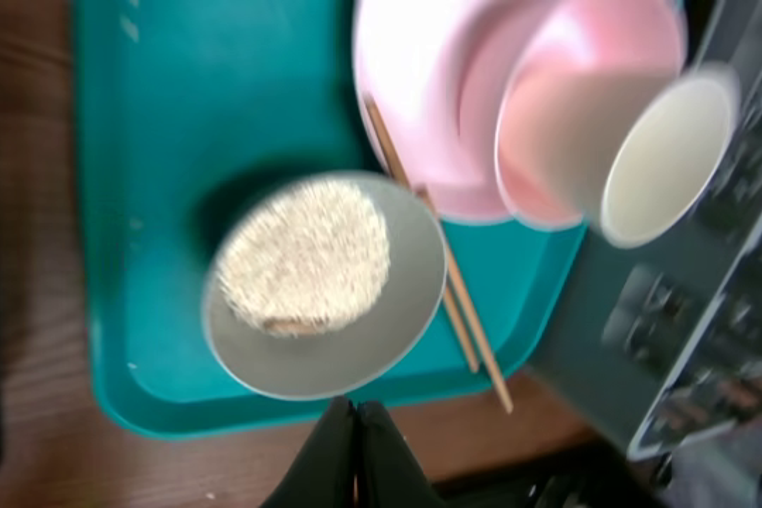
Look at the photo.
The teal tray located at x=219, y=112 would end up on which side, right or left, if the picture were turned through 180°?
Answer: right
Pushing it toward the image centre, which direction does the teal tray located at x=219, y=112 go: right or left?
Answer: right
